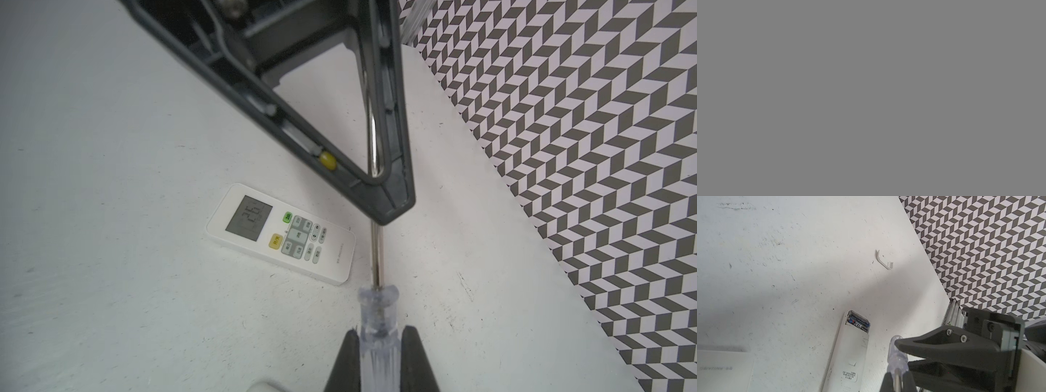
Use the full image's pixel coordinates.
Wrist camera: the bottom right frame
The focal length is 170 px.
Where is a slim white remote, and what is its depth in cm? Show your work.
Position in the image: (846, 371)
Edges: (830, 356), (864, 364)
Apparent size = sqrt((864 - 830)**2 + (364 - 356)**2) = 35 px
Physical size ~ 5.5 cm
Depth = focal length * physical size / apparent size = 170 * 5.5 / 35 = 26.7 cm
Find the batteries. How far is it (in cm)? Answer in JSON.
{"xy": [858, 324], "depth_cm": 30.2}
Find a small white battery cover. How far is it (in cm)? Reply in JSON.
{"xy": [883, 263], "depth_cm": 44.7}
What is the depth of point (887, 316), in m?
0.388
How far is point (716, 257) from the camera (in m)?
0.194
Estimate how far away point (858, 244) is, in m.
0.405
